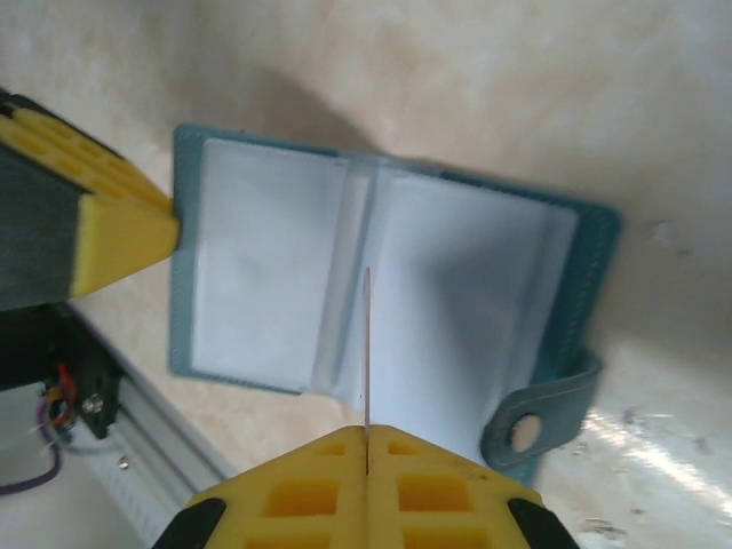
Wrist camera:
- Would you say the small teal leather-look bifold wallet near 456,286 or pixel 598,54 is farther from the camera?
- The small teal leather-look bifold wallet near 456,286 is farther.
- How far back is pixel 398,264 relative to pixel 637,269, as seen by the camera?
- About 3.8 centimetres further away.
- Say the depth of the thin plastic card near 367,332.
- Around 17.0 centimetres.
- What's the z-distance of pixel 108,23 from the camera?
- Looks like 27.2 centimetres.
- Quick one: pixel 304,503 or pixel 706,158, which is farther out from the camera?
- Pixel 706,158 is further away.
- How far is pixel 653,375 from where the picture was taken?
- Roughly 12.6 centimetres.
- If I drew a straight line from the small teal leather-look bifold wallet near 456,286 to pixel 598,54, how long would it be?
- approx 7.8 centimetres
